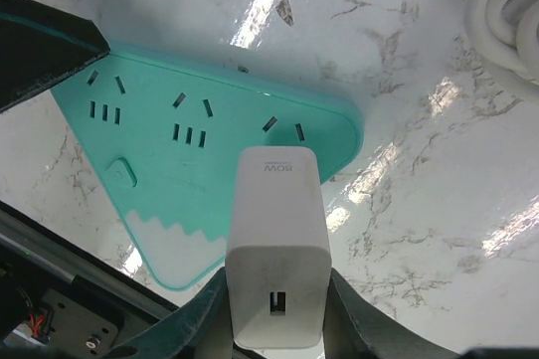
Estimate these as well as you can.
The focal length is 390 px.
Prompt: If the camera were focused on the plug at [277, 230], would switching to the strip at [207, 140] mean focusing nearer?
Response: no

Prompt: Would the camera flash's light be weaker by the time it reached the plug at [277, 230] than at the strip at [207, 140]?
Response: no

